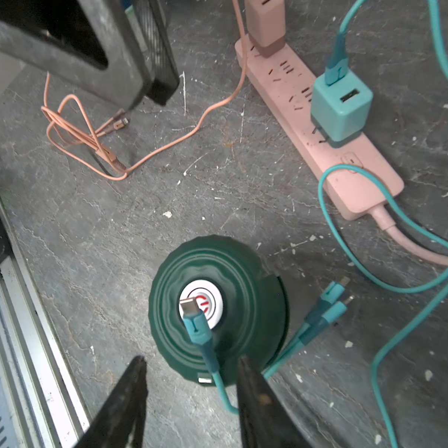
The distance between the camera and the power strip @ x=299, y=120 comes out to 24.0 centimeters.
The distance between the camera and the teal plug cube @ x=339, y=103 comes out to 18.5 centimeters.
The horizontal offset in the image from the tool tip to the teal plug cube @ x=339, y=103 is 10.5 centimeters right.
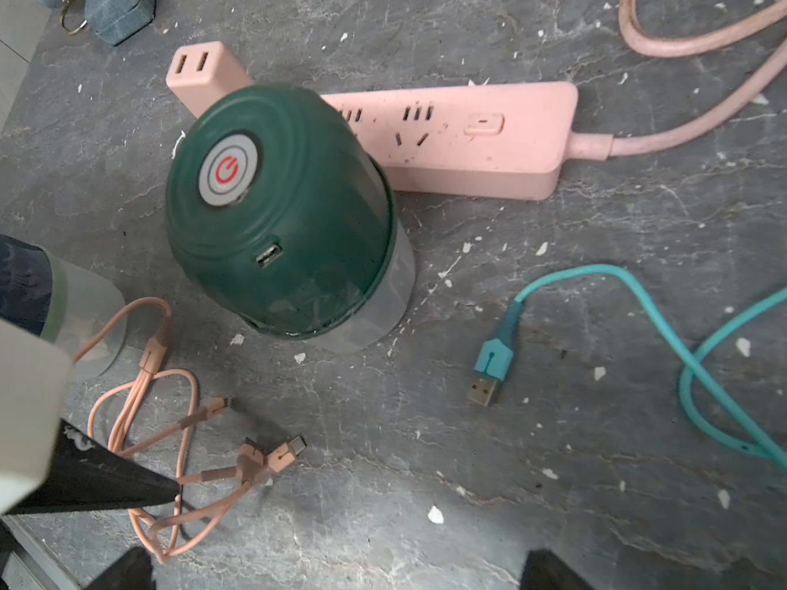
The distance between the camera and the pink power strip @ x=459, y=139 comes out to 19.5 centimeters.
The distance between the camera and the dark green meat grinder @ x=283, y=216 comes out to 12.4 centimeters.
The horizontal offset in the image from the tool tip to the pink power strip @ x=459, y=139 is 5.5 centimeters right.
